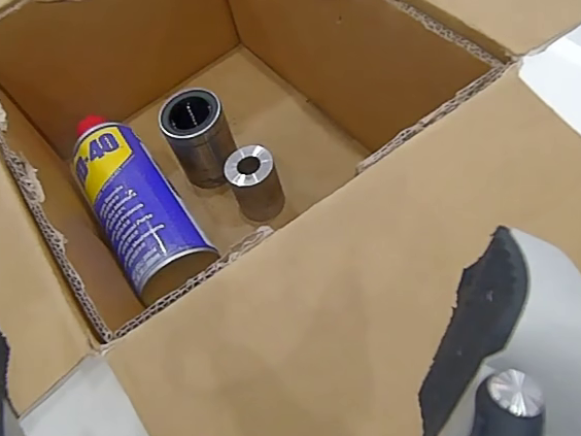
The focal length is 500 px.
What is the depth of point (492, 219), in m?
0.203
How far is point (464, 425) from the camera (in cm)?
7.4
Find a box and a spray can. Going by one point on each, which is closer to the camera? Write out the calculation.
Box: at (359, 0), depth ≈ 29.4 cm
Spray can: at (157, 238), depth ≈ 34.0 cm
Comparison: 29.4 < 34.0
Closer to the camera: box
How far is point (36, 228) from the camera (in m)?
0.255
